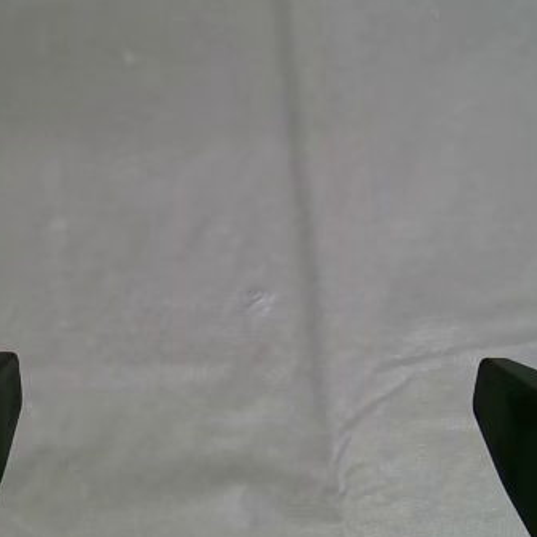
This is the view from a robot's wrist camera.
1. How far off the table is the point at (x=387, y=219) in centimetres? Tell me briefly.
Its height is 0.0 cm.
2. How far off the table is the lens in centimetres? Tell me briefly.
It's 27.7 cm up.
